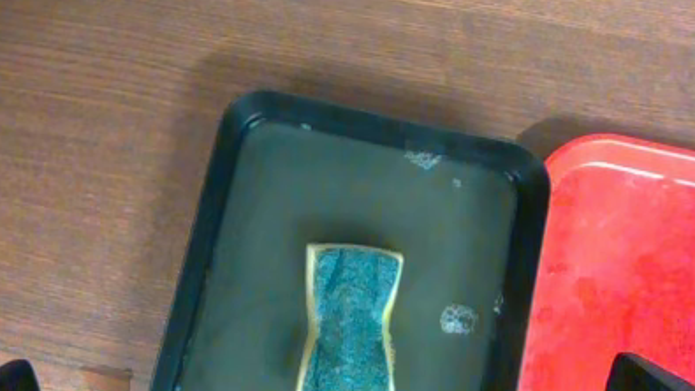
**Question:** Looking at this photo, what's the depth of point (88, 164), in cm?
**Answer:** Close to 35.8cm.

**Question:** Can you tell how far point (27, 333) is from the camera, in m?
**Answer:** Point (27, 333) sits about 0.339m away.

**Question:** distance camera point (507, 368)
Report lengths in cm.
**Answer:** About 31.8cm.

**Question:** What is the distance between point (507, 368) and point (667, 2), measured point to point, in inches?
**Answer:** That's roughly 10.6in.

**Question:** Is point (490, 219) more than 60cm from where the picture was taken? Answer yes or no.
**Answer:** no

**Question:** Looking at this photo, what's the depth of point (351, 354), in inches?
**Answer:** I'd say 12.3in.

